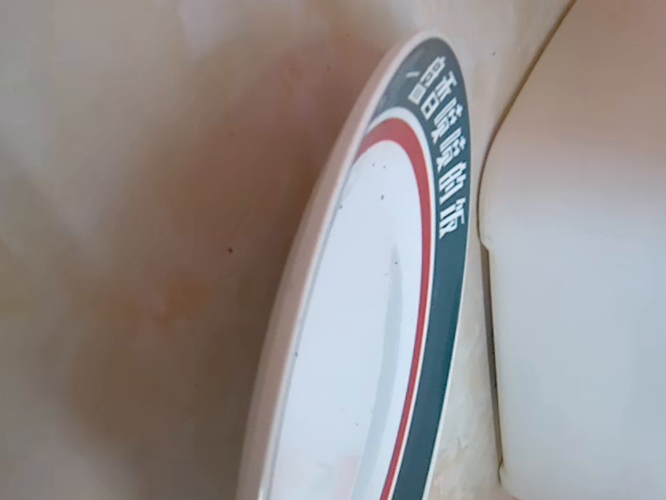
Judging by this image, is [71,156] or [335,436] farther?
[335,436]

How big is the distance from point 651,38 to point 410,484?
7.73 inches

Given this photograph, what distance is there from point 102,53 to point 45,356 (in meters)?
0.05

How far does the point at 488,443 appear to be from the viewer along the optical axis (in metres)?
0.37

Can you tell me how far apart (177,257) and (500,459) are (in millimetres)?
339

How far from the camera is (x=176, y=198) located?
11.5 centimetres

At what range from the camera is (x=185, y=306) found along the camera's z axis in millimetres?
123

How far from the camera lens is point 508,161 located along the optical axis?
256mm

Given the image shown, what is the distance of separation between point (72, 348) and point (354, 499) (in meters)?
0.12

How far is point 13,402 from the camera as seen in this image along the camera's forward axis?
3.62 inches

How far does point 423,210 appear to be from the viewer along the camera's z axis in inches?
7.16

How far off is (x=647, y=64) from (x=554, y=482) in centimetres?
22.7

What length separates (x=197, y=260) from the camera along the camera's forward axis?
12.3 centimetres

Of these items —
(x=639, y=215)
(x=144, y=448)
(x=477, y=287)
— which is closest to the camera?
(x=144, y=448)

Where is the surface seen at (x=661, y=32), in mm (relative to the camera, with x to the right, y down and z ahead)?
(130, -81, 272)

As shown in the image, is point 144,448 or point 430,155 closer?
point 144,448

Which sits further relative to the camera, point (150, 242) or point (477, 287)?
point (477, 287)

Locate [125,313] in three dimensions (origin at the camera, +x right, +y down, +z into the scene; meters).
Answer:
(-0.041, 0.011, 0.109)

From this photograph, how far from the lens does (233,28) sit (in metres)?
0.12

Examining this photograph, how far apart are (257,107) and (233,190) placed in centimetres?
1.8

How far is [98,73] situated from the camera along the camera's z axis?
0.313 ft

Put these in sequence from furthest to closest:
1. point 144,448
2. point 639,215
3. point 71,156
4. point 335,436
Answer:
point 639,215, point 335,436, point 144,448, point 71,156

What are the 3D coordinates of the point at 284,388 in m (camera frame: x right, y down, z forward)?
(-0.008, 0.019, 0.085)
